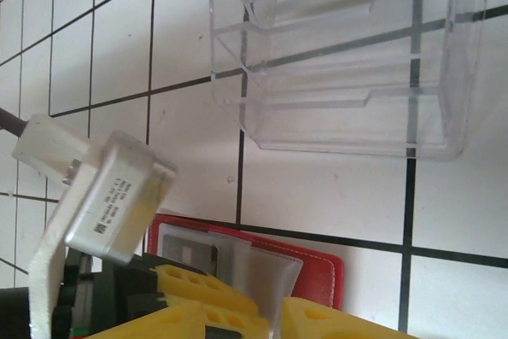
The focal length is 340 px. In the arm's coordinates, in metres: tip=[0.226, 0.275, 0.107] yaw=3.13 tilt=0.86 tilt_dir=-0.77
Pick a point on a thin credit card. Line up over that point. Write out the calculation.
Thin credit card: at (199, 255)
Where the gripper would land: (366, 273)
Error right in the image ≈ -0.104 m
Error up in the image ≈ 0.005 m
Image right, in the arm's axes = (cos(yaw), sin(yaw)) = (cos(3.13), sin(3.13)) = (-1.000, 0.012)
Image up, in the arm's axes = (-sin(yaw), cos(yaw)) = (-0.012, -1.000)
Move = error right · image right + error up · image up = -0.104 · (-1.000, 0.012) + 0.005 · (-0.012, -1.000) = (0.104, -0.006) m
Goal = tip + move = (0.226, 0.275) + (0.104, -0.006) = (0.330, 0.269) m
Distance to move = √(0.104² + (-0.006)²) = 0.104 m
Lined up to begin with (within 0.02 m)? 0.104 ≥ 0.02, so no
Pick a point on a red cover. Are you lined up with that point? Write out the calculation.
Red cover: at (318, 283)
Where the gripper would land: (366, 273)
Error right in the image ≈ -0.025 m
Error up in the image ≈ -0.007 m
Image right, in the arm's axes = (cos(yaw), sin(yaw)) = (cos(3.13), sin(3.13)) = (-1.000, 0.012)
Image up, in the arm's axes = (-sin(yaw), cos(yaw)) = (-0.012, -1.000)
Move = error right · image right + error up · image up = -0.025 · (-1.000, 0.012) + (-0.007) · (-0.012, -1.000) = (0.025, 0.007) m
Goal = tip + move = (0.226, 0.275) + (0.025, 0.007) = (0.251, 0.282) m
Distance to move = √(0.025² + 0.007²) = 0.026 m
Lined up (within 0.02 m)? 0.026 ≥ 0.02, so no
